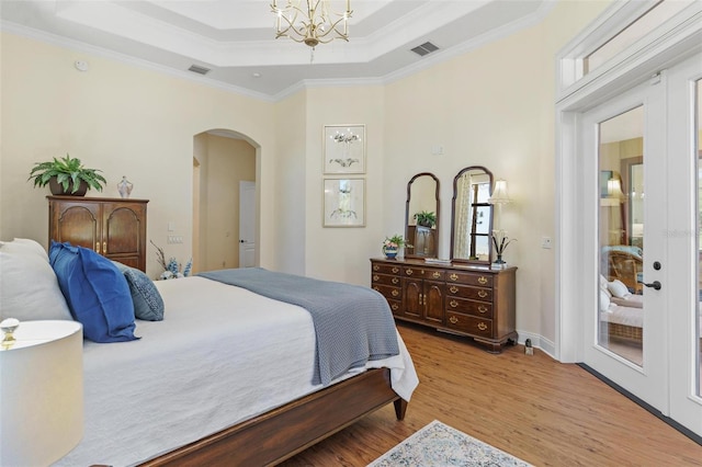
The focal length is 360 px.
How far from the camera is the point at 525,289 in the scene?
12.3 feet

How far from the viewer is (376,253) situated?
512 centimetres

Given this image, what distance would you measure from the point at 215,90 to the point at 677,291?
554cm

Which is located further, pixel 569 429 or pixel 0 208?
pixel 0 208

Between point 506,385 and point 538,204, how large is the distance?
71.7 inches

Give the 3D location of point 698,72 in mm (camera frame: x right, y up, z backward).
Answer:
(2036, 942, -2100)

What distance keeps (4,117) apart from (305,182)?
10.8 feet

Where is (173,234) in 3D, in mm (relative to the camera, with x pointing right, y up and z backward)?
(-2385, -7, -4820)

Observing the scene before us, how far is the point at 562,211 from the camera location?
3.26m

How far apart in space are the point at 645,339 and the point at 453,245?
205cm

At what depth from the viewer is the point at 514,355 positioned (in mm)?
3451

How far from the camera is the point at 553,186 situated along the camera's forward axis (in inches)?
133

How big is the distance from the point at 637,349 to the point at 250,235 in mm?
6519

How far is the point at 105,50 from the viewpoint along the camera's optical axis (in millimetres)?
4258

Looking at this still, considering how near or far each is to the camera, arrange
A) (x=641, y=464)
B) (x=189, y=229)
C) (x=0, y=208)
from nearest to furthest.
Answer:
1. (x=641, y=464)
2. (x=0, y=208)
3. (x=189, y=229)

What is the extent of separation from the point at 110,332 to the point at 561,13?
4.10 meters

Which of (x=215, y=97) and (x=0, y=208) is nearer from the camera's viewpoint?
(x=0, y=208)

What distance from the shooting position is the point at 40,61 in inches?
152

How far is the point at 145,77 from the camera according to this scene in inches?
180

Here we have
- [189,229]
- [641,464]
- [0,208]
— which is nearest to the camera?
[641,464]

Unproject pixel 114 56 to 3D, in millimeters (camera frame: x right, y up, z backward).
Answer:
(-2862, 2145, -4336)

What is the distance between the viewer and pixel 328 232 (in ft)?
17.0

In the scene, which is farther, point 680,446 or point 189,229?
point 189,229
